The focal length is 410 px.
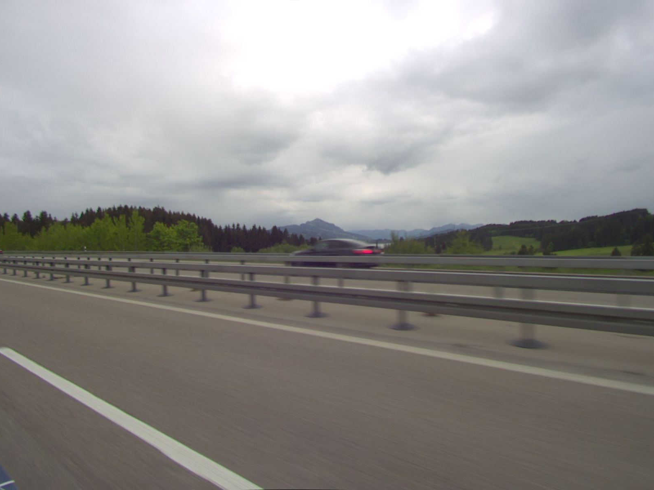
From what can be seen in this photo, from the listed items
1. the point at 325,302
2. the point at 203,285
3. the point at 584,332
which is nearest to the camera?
the point at 584,332

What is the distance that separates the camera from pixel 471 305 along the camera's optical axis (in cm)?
641

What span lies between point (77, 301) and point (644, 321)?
40.2 feet

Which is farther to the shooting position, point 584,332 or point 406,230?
point 406,230

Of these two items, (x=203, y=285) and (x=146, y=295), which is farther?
(x=146, y=295)

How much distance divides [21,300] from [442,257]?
11514mm

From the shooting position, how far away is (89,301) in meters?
10.8

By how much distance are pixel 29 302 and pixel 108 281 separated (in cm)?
575

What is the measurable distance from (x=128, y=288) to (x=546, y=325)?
42.7ft

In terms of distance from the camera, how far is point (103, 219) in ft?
199

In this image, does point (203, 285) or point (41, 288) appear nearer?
point (203, 285)

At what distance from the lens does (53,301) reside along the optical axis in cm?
1103

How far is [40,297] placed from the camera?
11.8m

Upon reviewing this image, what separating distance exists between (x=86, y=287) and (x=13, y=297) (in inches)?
127

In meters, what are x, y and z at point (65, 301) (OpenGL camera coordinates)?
(-7.27, -1.53, -10.83)

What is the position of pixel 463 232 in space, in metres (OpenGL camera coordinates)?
(9.49, 0.84, -29.37)

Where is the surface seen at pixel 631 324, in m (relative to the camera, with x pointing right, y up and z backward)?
(3.65, -0.92, -5.19)

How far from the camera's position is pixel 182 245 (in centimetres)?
5277

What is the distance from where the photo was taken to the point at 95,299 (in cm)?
1125

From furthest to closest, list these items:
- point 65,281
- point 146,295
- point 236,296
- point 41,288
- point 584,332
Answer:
point 65,281
point 41,288
point 146,295
point 236,296
point 584,332

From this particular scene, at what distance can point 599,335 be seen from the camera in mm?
6365

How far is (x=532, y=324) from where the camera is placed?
6.14 m

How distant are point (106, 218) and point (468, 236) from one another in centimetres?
5412
